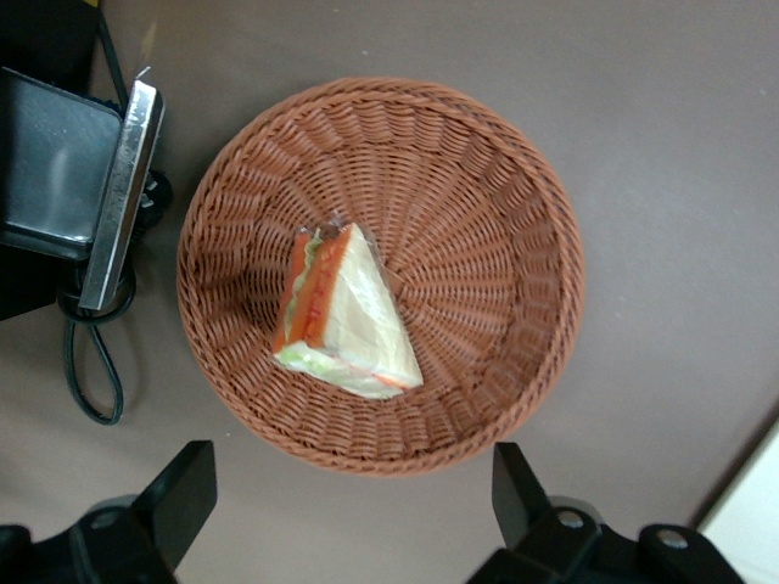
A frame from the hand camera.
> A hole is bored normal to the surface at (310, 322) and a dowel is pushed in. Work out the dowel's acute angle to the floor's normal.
67°
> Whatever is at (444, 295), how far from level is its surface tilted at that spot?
2°
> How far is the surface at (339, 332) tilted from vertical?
17°
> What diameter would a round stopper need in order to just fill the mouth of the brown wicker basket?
27.2 cm
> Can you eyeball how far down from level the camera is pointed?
77°
